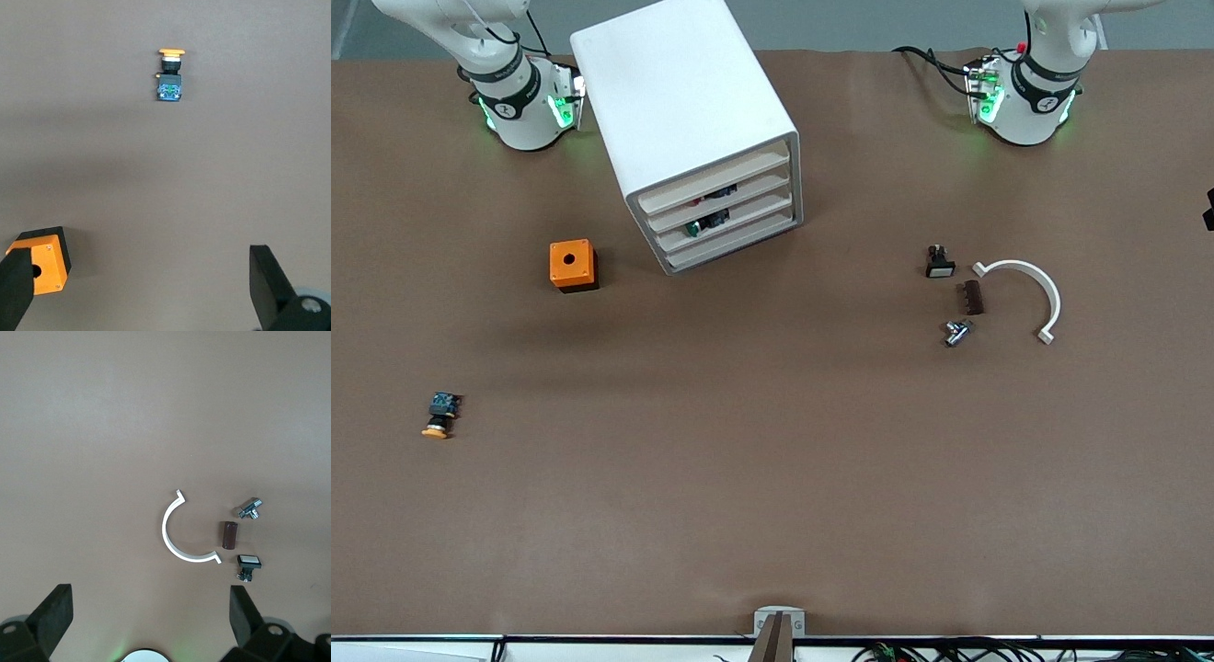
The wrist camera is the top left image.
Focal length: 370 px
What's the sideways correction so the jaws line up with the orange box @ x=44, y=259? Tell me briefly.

16.7 cm to the left, roughly.

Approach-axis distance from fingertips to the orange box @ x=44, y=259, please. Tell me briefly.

Estimated 36.8 cm.

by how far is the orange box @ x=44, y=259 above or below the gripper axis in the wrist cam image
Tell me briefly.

Looks like 19.6 cm down.

